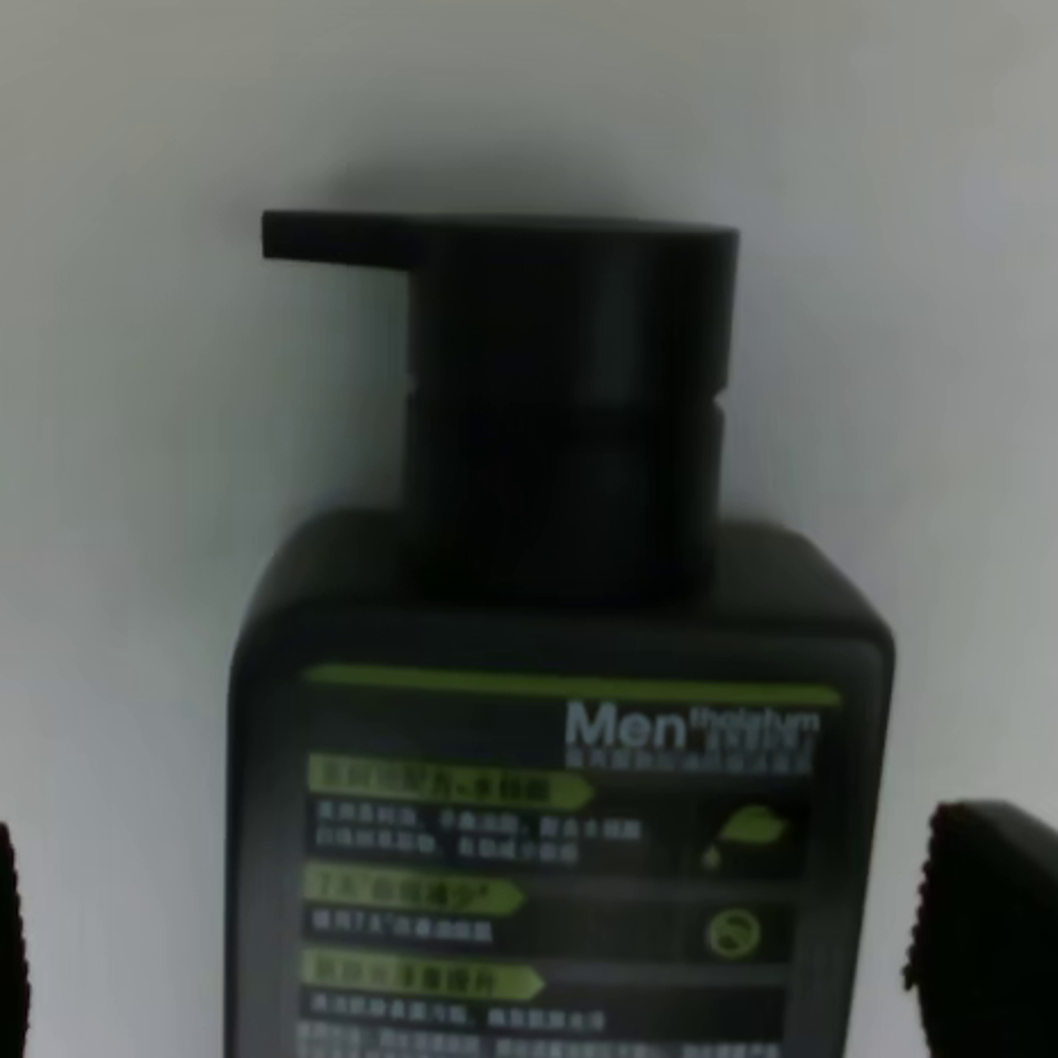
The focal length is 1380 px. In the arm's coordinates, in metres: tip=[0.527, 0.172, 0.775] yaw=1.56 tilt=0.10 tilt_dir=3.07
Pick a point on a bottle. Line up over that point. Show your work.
Bottle: at (557, 831)
Where the gripper would land: (466, 800)
Gap right in the picture ≈ 0.009 m
Gap up in the picture ≈ -0.003 m
Picture right, in the arm's axes = (cos(yaw), sin(yaw)) = (cos(1.56), sin(1.56)) = (0.011, 1.000)
Picture up, in the arm's axes = (-sin(yaw), cos(yaw)) = (-1.000, 0.011)
Move = gap right × picture right + gap up × picture up = 0.009 × (0.011, 1.000) + (-0.003) × (-1.000, 0.011) = (0.003, 0.009) m
Target = tip + move = (0.527, 0.172) + (0.003, 0.009) = (0.530, 0.181) m
Length of the move = √(0.003² + 0.009²) = 0.009 m
Lined up before moving (within 0.02 m)? 0.009 < 0.02, so yes
